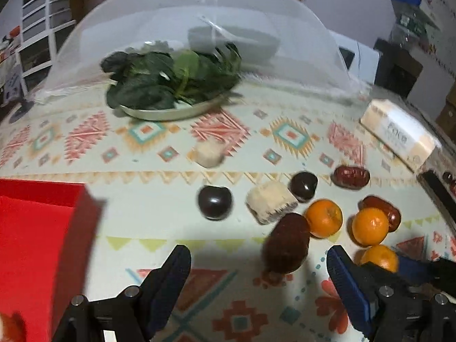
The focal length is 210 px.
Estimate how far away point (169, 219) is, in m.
0.158
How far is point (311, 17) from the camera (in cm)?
30.3
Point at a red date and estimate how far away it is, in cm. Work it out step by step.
Pixel: (287, 243)
Edge pixels: (265, 239), (308, 247)
Apparent size = √((308 − 265)² + (247 − 239)²) = 44 px
True size ≈ 3.1 cm
Distance = focal length × true size ÷ apparent size = 210 × 3.1 ÷ 44 = 14.8 cm
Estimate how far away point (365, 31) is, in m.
1.046
